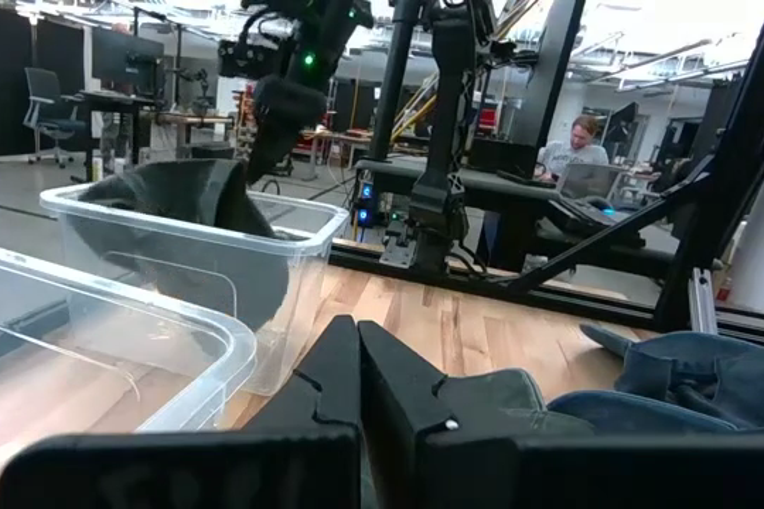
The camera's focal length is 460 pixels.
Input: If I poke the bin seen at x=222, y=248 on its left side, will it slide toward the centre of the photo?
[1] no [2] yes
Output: 2
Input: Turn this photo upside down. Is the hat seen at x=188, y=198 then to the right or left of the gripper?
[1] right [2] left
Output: 1
